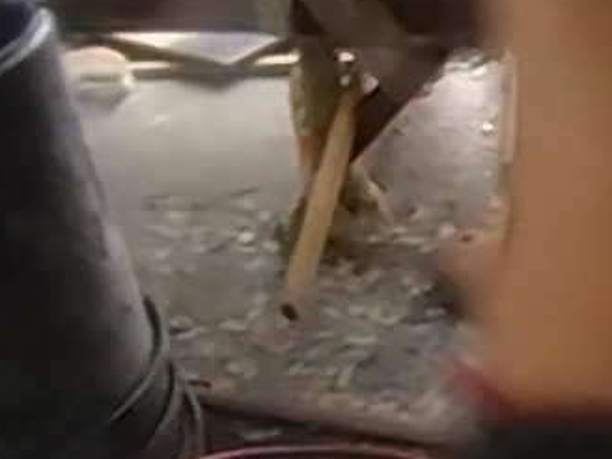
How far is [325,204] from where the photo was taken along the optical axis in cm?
126.4

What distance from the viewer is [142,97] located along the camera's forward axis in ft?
5.781

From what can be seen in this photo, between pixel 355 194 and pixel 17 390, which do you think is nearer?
pixel 17 390

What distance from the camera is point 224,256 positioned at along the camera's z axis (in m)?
1.434

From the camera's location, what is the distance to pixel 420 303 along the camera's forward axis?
4.206 ft

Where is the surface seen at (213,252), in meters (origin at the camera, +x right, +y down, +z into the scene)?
(-0.108, 0.027, 1.440)

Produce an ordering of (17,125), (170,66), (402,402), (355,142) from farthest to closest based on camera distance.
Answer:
(170,66) > (355,142) > (402,402) > (17,125)

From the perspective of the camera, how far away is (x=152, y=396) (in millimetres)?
983

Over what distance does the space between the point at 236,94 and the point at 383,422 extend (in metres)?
0.768

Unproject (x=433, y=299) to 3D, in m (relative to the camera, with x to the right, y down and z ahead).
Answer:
(0.135, 0.074, 1.290)

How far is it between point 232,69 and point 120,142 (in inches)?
10.40

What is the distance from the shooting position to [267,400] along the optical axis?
118.8 cm

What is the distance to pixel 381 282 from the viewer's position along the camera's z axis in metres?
1.327

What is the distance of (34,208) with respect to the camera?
0.864m

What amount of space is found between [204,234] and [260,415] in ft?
1.182

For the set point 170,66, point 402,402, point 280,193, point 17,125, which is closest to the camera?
point 17,125

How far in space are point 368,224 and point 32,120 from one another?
2.017ft

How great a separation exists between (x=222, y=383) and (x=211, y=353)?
0.173 ft

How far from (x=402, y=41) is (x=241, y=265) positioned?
312 mm

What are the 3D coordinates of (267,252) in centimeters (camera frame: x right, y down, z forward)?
(-4.4, 2.7, 142.5)

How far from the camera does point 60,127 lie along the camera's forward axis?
34.70 inches

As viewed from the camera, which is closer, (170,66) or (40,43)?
(40,43)

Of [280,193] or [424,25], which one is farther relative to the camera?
[280,193]
